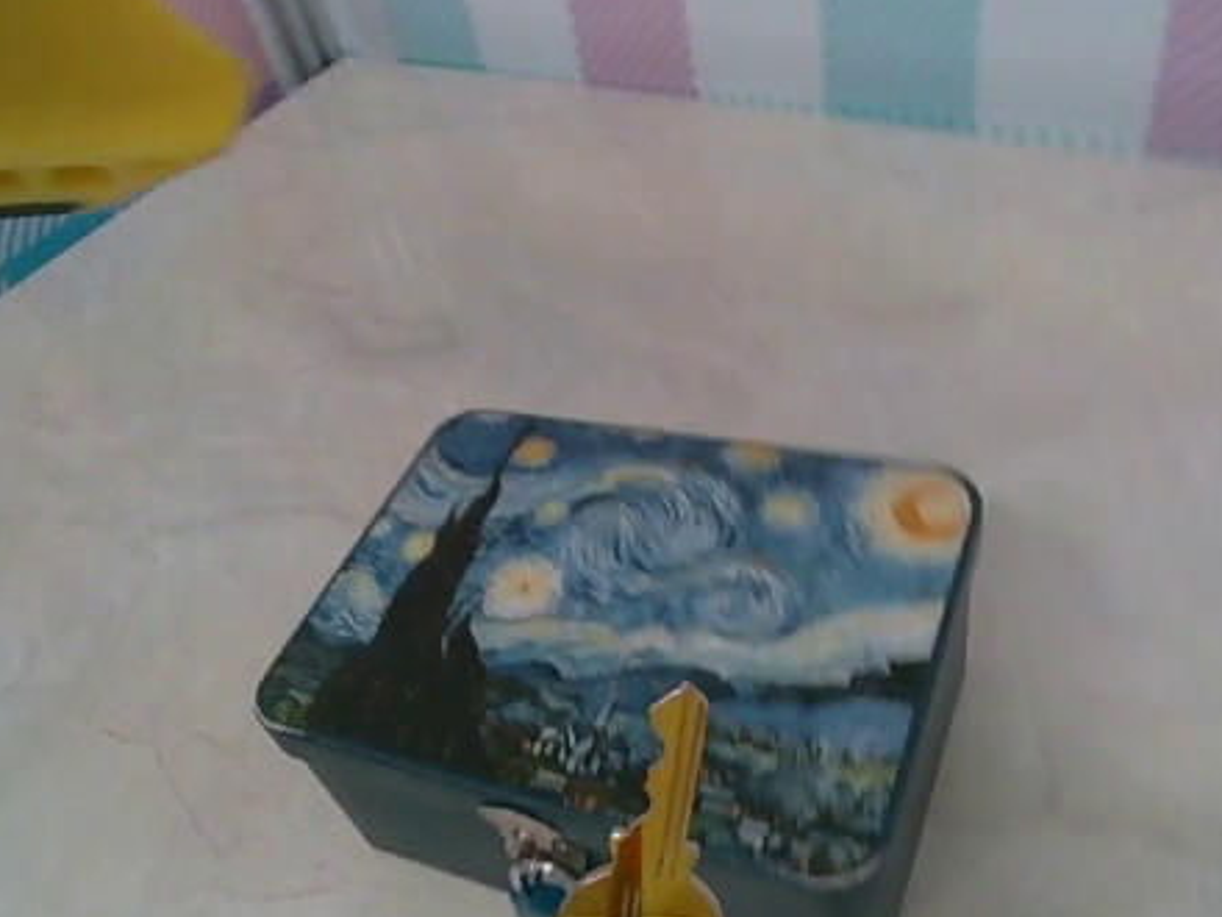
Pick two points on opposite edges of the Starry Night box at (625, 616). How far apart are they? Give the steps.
Actual size ≈ 13.7 cm
Endpoints: (562, 895), (666, 435)
Apparent size = √((666 - 562)² + (895 - 435)²) = 472 px
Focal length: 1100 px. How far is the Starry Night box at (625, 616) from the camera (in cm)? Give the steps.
Depth = focal length × actual size / apparent size = 1100 × 13.7 / 472 = 31.9 cm
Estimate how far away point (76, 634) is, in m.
0.441
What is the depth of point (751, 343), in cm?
47.6
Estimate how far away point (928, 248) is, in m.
0.497
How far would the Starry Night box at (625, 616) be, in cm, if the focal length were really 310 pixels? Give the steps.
Depth = focal length × actual size / apparent size = 310 × 13.7 / 472 = 9.0 cm
